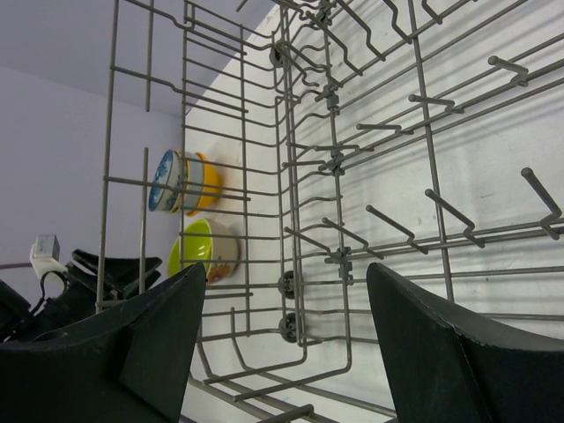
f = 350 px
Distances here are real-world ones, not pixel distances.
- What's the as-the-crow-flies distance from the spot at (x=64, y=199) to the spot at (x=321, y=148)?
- 63 cm
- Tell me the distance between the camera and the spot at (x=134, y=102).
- 86 cm
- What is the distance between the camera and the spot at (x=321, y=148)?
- 38 cm
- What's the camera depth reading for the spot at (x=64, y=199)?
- 74 cm
